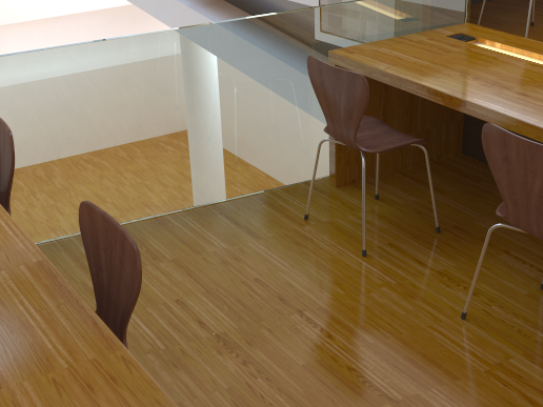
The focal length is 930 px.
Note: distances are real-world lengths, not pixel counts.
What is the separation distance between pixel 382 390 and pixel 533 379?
1.49 ft

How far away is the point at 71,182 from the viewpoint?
3.74m

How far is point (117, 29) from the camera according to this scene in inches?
614

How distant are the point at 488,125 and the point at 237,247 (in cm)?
123

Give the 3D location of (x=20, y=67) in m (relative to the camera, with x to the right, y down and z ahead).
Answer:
(-0.93, -0.50, 3.49)

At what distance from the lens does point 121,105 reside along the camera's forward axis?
3.72 metres

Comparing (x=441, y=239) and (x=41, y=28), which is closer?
(x=441, y=239)

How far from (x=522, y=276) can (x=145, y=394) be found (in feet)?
6.53

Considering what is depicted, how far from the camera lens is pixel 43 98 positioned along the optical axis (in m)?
3.57

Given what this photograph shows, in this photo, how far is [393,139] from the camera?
11.9 ft

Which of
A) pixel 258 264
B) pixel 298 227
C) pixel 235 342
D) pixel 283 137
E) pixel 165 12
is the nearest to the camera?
pixel 235 342

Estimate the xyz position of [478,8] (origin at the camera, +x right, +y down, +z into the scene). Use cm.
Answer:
(121, -113, 558)

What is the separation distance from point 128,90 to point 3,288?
5.54ft

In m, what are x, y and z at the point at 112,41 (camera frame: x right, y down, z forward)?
(-0.61, -0.62, 3.62)

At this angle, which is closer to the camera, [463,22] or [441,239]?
[441,239]

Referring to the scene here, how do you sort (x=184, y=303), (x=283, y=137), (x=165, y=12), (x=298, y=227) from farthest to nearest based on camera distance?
1. (x=165, y=12)
2. (x=283, y=137)
3. (x=298, y=227)
4. (x=184, y=303)

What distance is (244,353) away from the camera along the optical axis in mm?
2962

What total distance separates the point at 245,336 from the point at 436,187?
1436mm

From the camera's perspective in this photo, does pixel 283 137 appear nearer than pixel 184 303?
No

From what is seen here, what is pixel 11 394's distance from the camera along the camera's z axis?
5.76 ft

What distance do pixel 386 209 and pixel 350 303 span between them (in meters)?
0.81

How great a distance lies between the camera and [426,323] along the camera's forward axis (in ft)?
10.1

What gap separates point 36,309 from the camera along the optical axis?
2.06 metres
